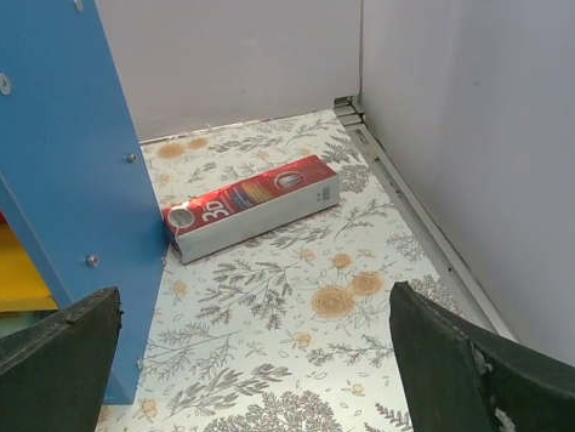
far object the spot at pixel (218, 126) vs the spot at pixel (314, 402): spot at pixel (218, 126)
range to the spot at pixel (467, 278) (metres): 0.480
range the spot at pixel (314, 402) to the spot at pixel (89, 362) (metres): 0.298
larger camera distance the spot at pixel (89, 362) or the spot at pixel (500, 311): spot at pixel (500, 311)
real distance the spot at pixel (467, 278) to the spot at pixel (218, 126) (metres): 0.430
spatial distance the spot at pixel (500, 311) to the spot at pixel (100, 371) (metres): 0.414
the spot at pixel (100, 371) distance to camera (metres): 0.126
